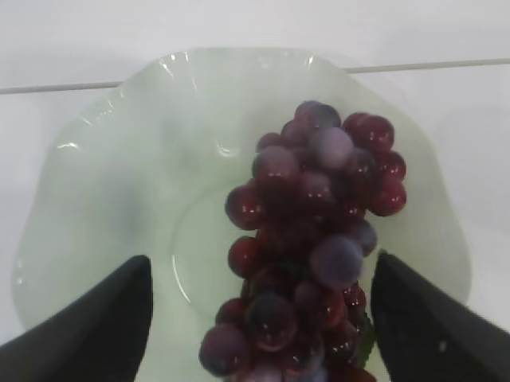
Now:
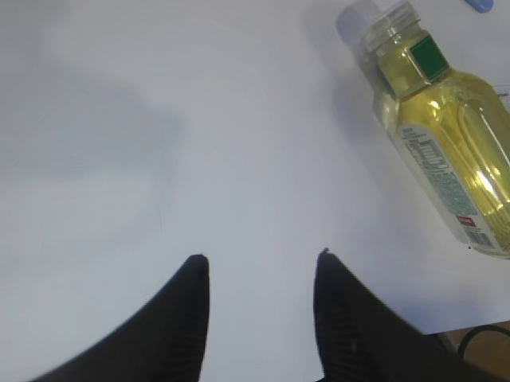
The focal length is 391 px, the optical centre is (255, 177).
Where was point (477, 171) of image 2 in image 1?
out of view
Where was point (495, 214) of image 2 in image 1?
out of view
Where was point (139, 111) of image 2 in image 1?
out of view
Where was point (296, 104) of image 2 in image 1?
out of view
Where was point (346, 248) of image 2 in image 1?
out of view
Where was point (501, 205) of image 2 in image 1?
out of view
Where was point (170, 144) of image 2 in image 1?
out of view
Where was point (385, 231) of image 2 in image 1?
out of view
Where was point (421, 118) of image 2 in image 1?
out of view
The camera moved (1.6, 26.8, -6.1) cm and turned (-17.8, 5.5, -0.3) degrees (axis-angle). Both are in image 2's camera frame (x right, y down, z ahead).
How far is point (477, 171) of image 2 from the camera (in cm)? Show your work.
Same point in image 1: out of view, so can't triangulate
Depth by eye: about 27.5 cm
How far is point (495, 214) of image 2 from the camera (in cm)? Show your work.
Same point in image 1: out of view, so can't triangulate
Depth by eye: about 28.0 cm
